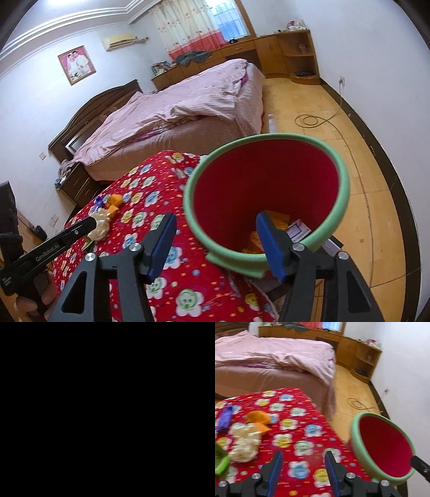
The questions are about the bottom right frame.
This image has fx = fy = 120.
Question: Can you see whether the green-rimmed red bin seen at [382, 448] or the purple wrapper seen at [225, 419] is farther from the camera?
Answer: the green-rimmed red bin

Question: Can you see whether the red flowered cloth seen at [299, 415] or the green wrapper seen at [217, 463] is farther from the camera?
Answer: the red flowered cloth

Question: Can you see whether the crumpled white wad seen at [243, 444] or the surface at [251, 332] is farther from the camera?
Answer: the surface at [251, 332]

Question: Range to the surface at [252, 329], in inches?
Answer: ~87.7 in

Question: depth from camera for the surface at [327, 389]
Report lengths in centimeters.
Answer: ~80.3 cm

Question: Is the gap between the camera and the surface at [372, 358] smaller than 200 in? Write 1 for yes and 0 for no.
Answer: 1

